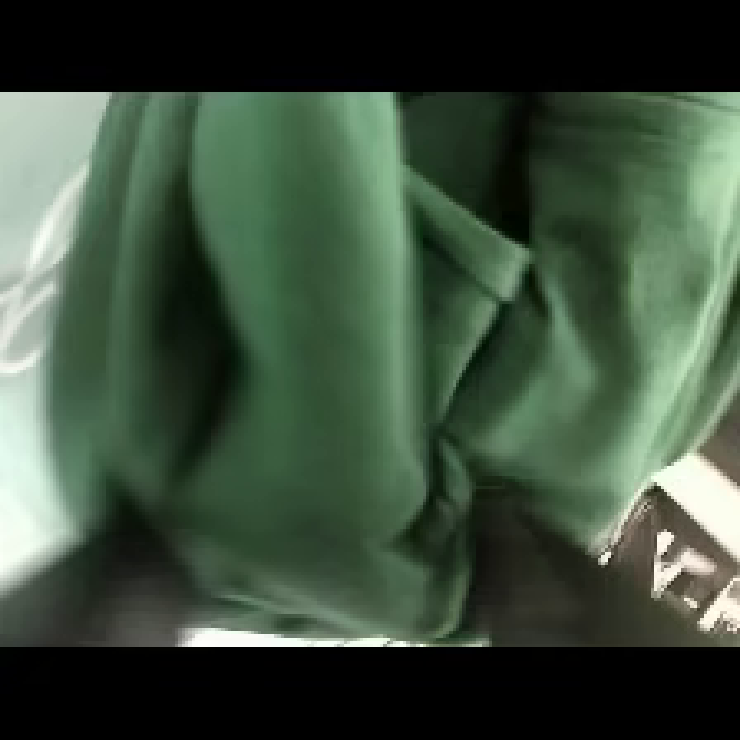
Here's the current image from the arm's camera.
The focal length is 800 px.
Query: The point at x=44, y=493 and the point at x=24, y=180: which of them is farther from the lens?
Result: point at x=44, y=493
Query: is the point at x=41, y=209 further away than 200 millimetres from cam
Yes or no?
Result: no
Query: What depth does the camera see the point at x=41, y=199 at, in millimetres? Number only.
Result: 136
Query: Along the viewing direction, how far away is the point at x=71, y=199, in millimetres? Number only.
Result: 140
